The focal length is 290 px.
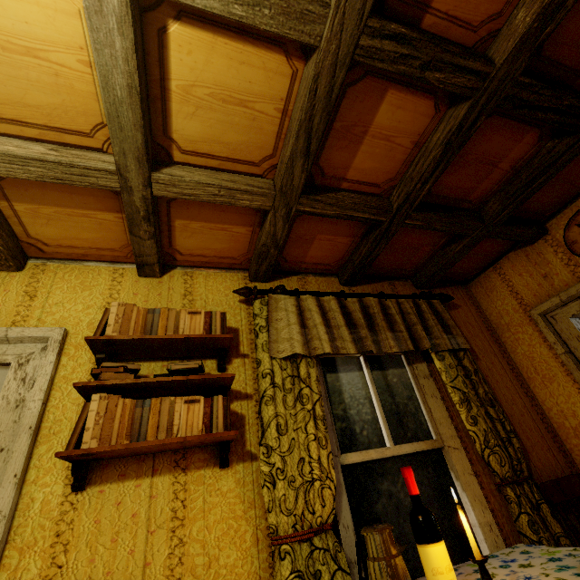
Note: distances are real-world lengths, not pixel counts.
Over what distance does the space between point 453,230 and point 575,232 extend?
101cm

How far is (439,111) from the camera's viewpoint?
1600 mm

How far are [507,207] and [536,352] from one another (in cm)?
137

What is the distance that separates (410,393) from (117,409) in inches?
79.8

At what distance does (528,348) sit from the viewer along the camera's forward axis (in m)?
2.64

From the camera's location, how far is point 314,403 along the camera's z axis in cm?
180

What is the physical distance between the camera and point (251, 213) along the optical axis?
1.98m

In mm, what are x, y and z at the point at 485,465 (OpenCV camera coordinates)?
(1393, 1251, 2068)

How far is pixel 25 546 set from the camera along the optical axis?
1.25 m

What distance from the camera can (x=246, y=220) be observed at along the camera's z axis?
2.03 metres

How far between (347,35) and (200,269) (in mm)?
1743

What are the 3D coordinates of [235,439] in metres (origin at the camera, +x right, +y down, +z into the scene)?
(-0.32, 0.88, 1.72)

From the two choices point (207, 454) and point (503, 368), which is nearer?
point (207, 454)

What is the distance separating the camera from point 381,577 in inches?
44.4

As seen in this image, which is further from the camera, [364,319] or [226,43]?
[364,319]

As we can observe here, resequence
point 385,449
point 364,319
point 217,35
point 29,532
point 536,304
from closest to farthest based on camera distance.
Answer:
point 217,35, point 29,532, point 385,449, point 364,319, point 536,304

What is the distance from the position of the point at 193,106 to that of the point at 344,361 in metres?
1.93

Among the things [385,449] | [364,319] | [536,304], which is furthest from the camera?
[536,304]

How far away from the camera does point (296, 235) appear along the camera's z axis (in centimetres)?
222

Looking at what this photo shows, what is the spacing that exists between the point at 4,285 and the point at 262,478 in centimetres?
198

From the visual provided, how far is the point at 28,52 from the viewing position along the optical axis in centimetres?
114

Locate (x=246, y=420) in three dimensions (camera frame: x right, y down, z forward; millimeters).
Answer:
(-271, 809, 1791)

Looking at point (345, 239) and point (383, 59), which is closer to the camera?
point (383, 59)
